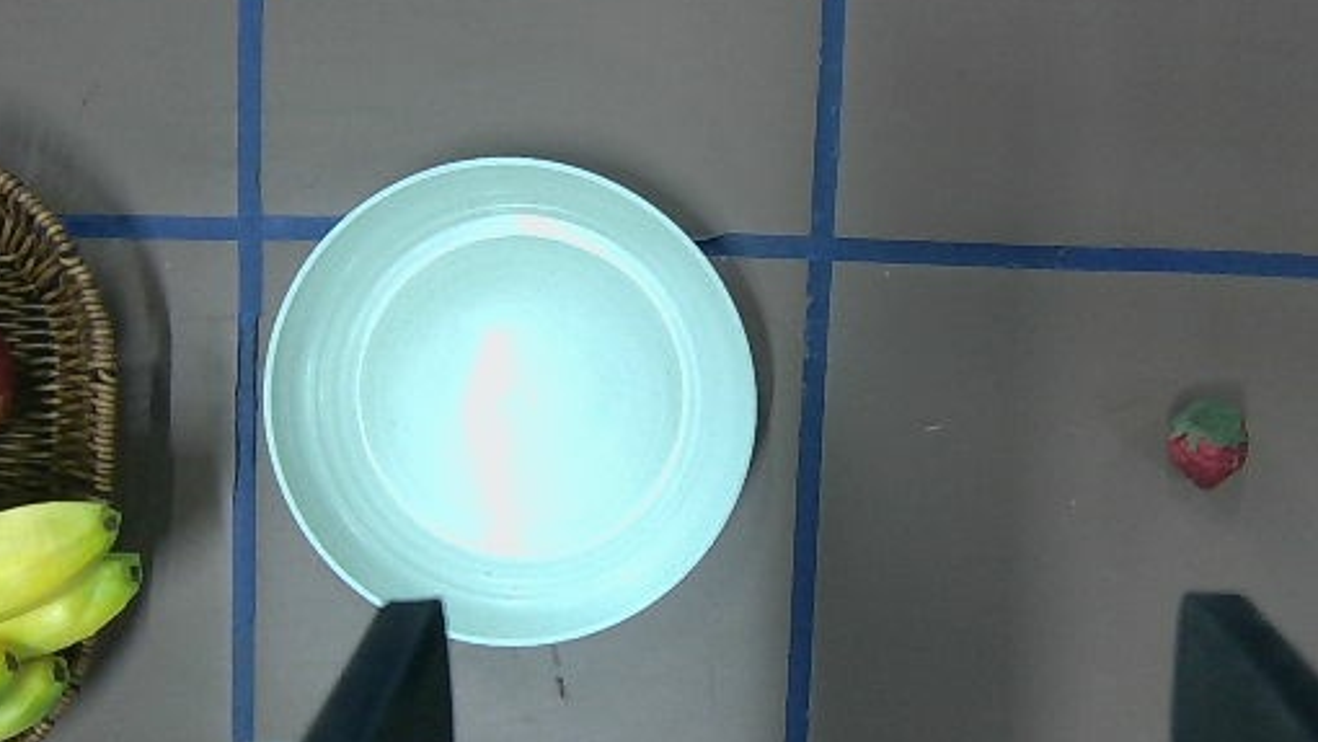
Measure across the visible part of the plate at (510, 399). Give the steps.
Physical size ~ 19.8 cm
Edge pixels: (284, 301), (735, 497)
Size in pixels = sqrt((735 - 284)**2 + (497 - 301)**2) = 492 px
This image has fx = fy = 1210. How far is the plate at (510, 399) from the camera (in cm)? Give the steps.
Distance from the camera = focal length * physical size / size in pixels = 1210 * 19.8 / 492 = 48.7 cm
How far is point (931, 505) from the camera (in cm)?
51.3
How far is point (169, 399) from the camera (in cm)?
51.5
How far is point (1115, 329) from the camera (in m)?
0.505
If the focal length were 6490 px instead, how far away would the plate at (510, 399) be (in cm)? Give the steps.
Distance from the camera = focal length * physical size / size in pixels = 6490 * 19.8 / 492 = 261.2 cm
